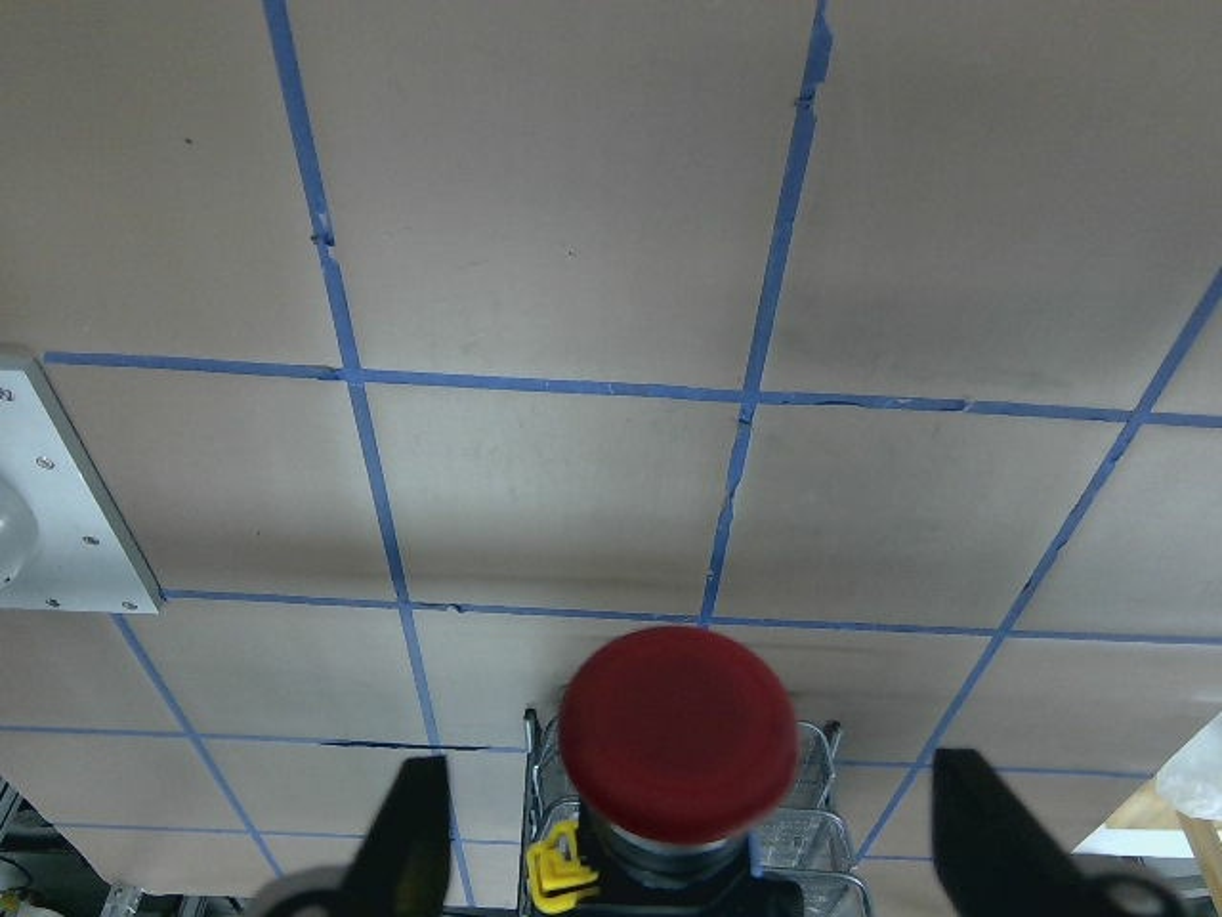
In reality, the red-capped button is 0.039 m wide.
The red-capped button sits 0.148 m from the camera.
